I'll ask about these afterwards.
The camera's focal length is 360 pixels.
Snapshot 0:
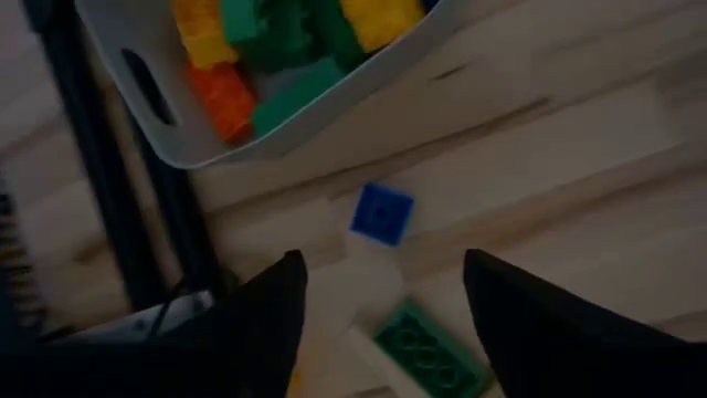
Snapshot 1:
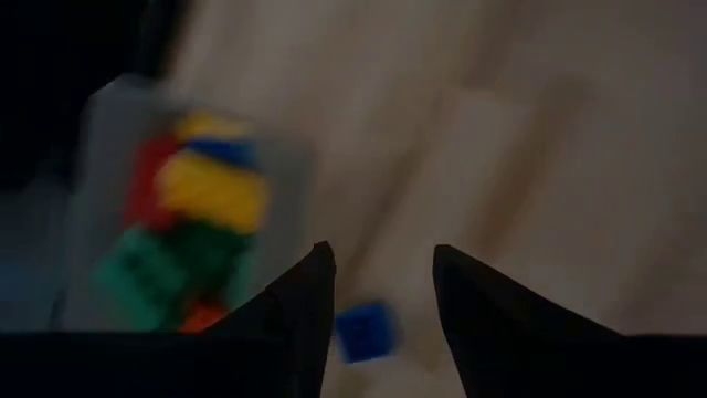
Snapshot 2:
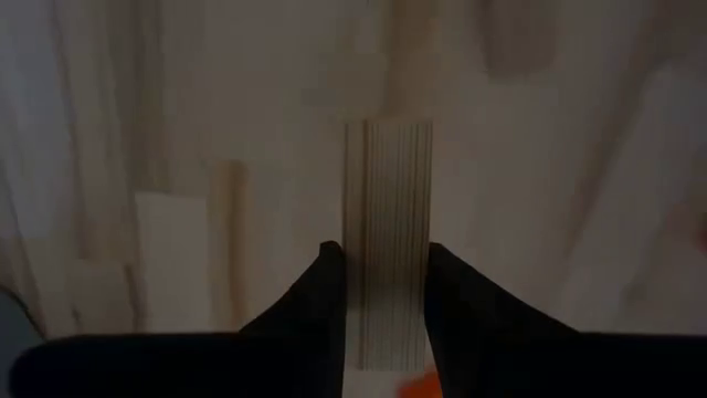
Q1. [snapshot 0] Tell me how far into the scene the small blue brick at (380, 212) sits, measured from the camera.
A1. 224 mm

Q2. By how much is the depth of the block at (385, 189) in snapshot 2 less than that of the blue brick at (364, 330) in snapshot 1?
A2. 137 mm

